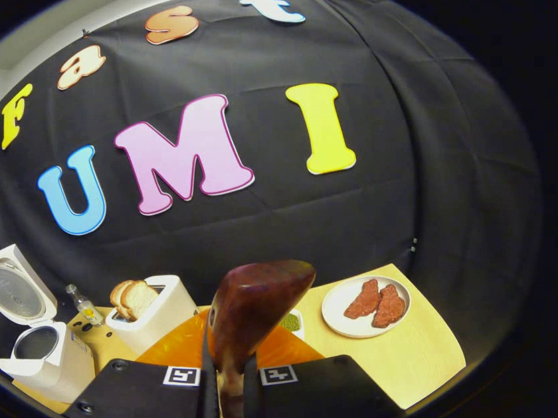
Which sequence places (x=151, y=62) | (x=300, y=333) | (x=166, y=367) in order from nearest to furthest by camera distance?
1. (x=166, y=367)
2. (x=300, y=333)
3. (x=151, y=62)

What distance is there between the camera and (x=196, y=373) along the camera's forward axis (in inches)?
2.08

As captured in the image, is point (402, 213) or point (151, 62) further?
point (402, 213)

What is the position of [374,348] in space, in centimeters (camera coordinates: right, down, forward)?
(20.9, 29.1, 29.5)

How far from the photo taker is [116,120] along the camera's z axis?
45.4 cm

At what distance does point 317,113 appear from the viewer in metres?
0.565

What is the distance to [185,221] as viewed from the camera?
1.866 feet

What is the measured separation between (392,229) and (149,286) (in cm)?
77.6

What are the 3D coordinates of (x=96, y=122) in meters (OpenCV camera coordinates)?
(-0.544, -0.329, 0.432)

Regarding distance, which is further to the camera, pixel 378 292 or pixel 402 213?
pixel 402 213

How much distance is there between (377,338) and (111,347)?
2.220 ft

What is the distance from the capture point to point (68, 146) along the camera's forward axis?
16.08 inches

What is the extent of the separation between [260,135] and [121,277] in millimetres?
711

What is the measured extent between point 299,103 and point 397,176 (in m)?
0.421

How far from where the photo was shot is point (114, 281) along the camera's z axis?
1.842 feet

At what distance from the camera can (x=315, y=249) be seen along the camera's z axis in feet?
2.154

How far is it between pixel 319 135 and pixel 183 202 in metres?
0.448

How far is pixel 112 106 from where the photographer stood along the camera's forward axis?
1.435 ft

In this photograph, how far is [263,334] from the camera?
66 millimetres

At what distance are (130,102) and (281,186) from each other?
1.792 ft

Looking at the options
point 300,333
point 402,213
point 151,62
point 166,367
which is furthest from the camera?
point 402,213

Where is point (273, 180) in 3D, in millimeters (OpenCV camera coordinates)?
(-14, -88, 585)

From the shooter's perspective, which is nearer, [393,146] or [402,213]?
[393,146]
